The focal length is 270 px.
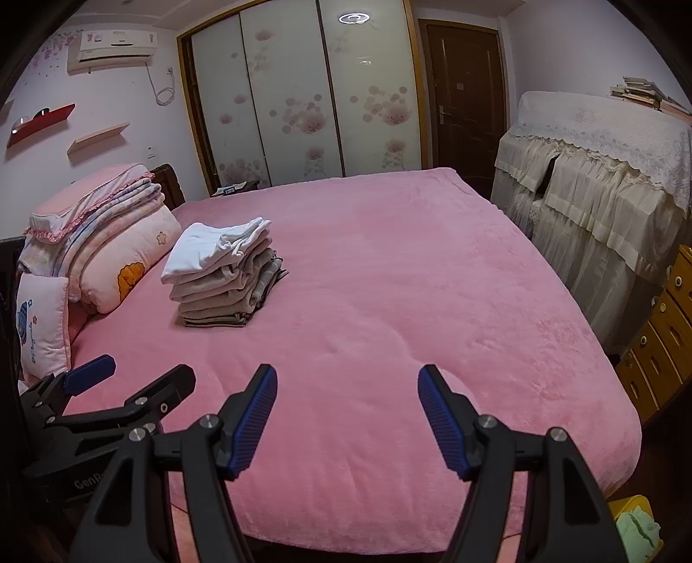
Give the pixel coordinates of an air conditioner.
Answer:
(113, 50)

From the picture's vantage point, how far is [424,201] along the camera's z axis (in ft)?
3.400

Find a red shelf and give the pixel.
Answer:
(41, 123)

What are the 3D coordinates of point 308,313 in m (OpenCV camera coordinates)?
(-0.087, 0.034, 0.587)

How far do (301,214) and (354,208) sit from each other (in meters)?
0.238

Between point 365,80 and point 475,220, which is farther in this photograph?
point 365,80

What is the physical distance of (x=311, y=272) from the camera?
0.724 meters

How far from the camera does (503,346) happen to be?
43.1cm

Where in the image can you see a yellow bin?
[635, 523]

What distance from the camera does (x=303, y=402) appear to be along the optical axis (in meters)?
0.411

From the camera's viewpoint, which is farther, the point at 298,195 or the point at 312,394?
the point at 298,195

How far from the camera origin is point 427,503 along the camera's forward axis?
259 millimetres

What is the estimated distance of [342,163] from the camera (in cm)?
212.6

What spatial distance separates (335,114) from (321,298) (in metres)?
1.971

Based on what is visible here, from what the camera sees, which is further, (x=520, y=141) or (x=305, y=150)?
(x=305, y=150)

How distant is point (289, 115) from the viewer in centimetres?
186.0

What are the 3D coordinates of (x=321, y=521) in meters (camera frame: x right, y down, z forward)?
(-0.034, 0.293, 0.256)

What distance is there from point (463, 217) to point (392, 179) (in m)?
0.659

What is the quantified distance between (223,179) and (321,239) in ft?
6.920

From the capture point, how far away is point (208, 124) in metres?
1.913
